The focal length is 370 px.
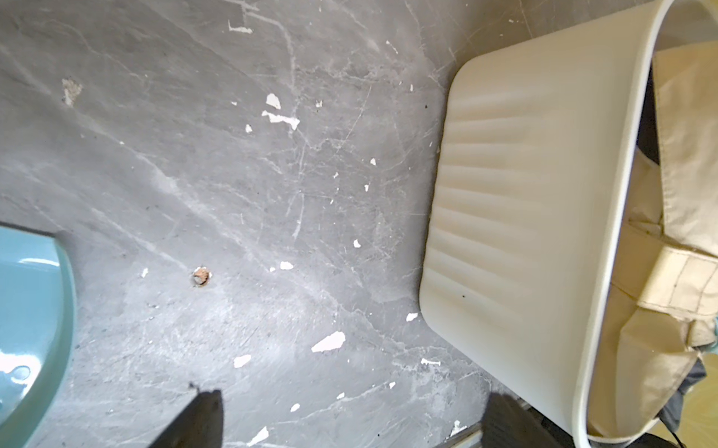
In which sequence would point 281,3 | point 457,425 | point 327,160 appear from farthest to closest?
point 457,425 > point 327,160 > point 281,3

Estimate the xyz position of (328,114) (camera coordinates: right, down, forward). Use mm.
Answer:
(-19, -66, 235)

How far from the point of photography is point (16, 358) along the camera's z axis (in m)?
0.16

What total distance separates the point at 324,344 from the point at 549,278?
149 millimetres

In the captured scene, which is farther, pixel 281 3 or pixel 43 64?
pixel 281 3

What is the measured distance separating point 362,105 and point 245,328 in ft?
0.50

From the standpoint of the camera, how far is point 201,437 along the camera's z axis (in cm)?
8.6

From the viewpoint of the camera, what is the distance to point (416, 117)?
27.7 centimetres

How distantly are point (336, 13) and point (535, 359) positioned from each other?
218 millimetres

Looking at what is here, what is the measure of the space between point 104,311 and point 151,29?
13.1 centimetres

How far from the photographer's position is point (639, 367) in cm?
18.2

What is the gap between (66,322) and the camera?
0.17m

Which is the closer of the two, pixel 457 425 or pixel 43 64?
pixel 43 64

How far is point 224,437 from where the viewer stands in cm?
23.4

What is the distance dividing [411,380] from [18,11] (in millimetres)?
330

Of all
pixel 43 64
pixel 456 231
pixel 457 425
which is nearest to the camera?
pixel 43 64

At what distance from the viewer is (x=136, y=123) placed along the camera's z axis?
0.575 ft

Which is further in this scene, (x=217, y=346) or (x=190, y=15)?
(x=217, y=346)

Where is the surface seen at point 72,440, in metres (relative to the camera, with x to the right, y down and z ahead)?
(-0.142, 0.100, 0.186)

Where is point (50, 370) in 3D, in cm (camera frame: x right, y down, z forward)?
(-13.9, 6.2, 16.7)

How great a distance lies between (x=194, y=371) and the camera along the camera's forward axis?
8.46 inches

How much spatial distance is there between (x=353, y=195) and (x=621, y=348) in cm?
16.5

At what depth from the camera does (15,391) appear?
0.537 feet
